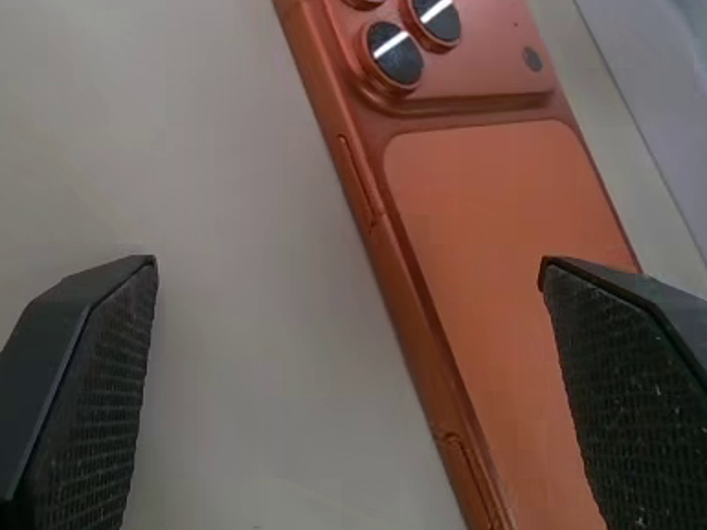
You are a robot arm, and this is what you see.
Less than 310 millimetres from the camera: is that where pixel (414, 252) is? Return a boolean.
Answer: True
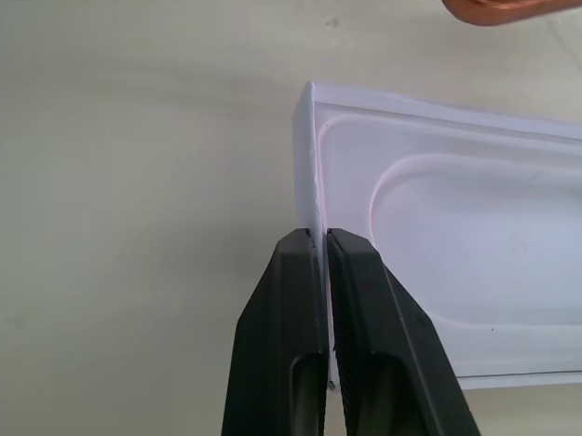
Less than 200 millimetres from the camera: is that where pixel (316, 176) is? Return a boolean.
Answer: True
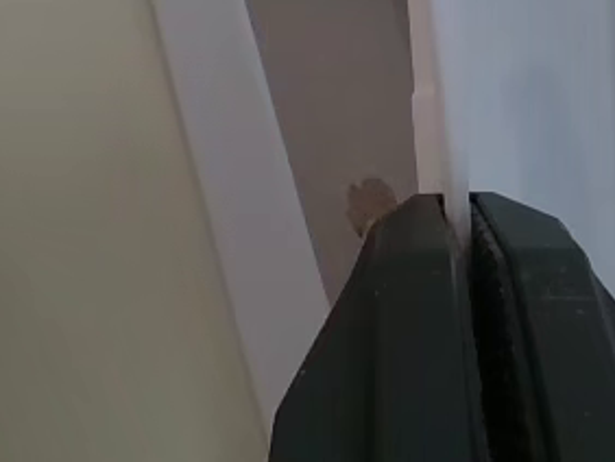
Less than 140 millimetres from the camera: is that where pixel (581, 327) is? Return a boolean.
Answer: True
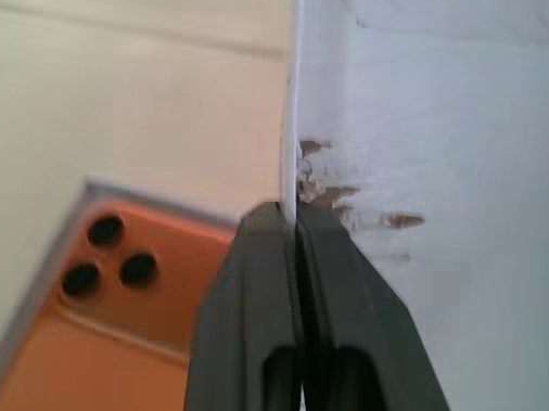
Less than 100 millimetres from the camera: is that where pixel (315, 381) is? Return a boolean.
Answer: True
